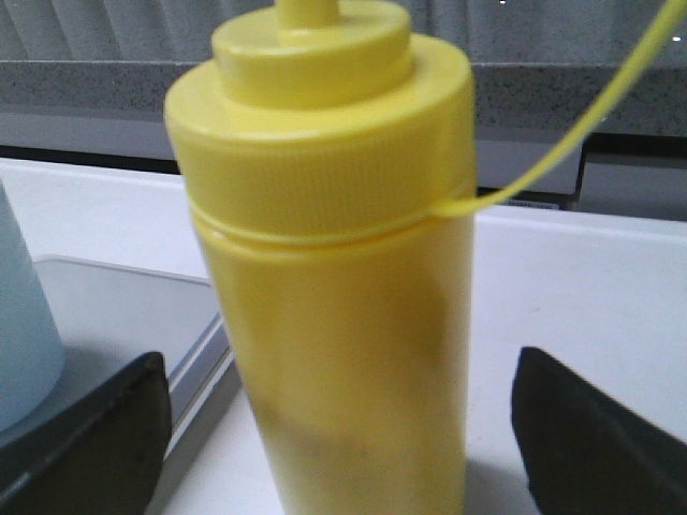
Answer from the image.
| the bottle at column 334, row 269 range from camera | 0.10 m. |
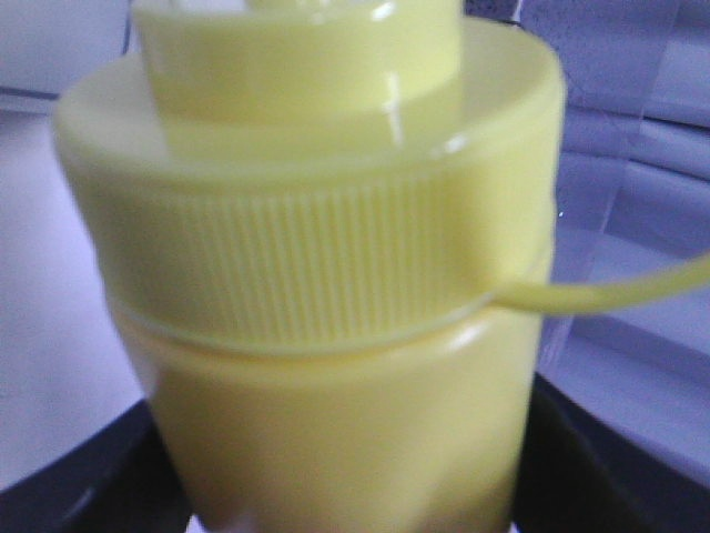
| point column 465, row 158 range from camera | 0.06 m. |
